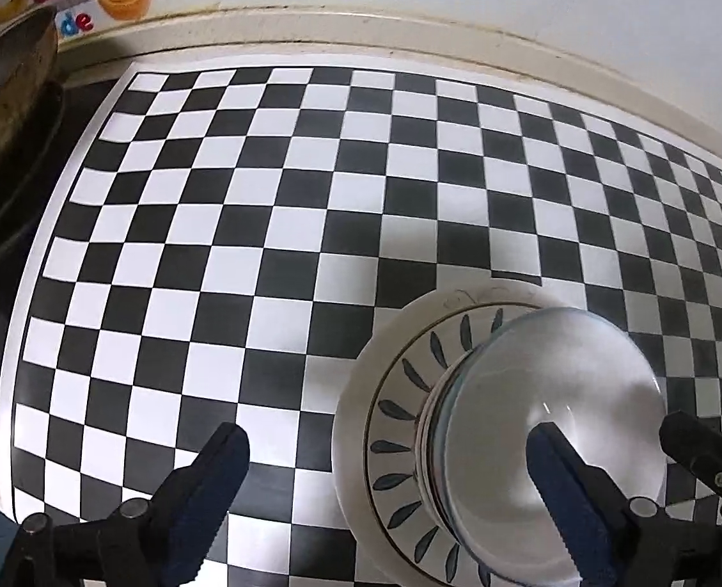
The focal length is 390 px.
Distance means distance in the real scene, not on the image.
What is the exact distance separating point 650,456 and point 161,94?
0.518m

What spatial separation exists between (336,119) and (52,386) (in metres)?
0.348

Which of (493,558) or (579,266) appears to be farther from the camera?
(579,266)

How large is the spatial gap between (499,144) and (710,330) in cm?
29.0

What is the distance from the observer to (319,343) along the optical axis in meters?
0.268

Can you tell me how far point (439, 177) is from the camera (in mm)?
321

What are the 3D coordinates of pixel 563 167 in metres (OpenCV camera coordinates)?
(0.197, -0.127, 0.334)

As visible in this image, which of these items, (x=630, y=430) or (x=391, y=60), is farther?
(x=391, y=60)

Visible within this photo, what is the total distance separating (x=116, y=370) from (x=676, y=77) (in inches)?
26.33

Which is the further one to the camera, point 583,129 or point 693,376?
point 583,129

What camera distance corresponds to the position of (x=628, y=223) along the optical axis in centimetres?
31.5

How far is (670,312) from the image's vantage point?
284mm

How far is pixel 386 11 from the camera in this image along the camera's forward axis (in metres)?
0.355

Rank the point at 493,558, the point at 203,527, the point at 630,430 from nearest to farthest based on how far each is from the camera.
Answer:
the point at 203,527 < the point at 493,558 < the point at 630,430

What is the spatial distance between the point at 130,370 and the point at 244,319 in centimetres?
10.1

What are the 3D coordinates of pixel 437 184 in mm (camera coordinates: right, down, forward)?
(63, -93, 318)

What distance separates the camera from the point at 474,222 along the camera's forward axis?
0.306 m

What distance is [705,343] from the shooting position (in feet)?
0.896

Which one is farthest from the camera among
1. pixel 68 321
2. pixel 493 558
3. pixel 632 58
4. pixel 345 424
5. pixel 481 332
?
pixel 632 58

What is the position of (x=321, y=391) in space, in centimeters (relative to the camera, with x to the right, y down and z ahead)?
(-2.7, 6.5, 25.6)

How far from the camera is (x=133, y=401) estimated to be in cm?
24.8

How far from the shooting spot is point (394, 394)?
214 millimetres

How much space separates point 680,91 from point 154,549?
615 mm
